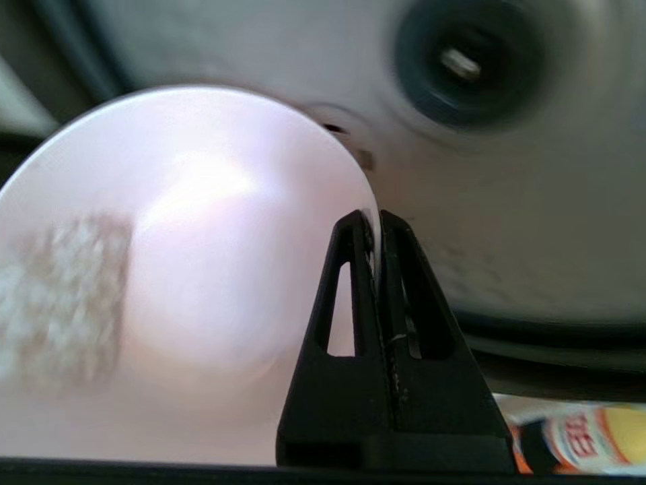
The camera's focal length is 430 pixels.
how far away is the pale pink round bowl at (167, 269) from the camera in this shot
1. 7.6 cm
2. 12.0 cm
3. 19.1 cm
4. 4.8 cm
3
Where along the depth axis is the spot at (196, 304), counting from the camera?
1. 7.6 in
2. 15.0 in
1
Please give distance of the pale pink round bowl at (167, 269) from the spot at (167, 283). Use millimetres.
6 mm
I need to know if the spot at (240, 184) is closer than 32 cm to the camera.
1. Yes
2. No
1
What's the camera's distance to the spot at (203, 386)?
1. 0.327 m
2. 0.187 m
2
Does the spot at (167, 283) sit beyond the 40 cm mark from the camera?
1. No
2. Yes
1
